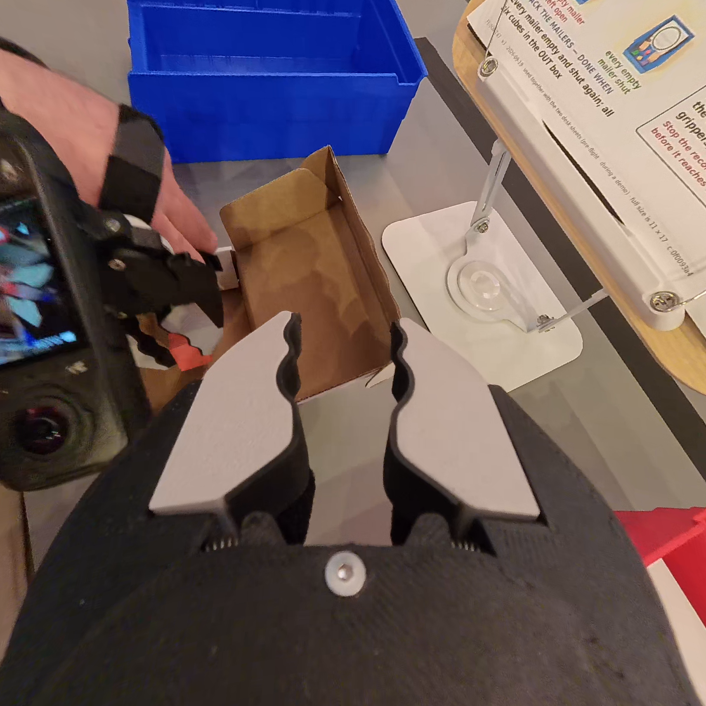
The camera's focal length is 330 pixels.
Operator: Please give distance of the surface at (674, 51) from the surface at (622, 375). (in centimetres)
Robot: About 29.8 centimeters
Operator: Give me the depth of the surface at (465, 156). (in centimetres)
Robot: About 45.6 centimeters
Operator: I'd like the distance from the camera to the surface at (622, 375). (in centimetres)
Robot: About 38.1 centimeters
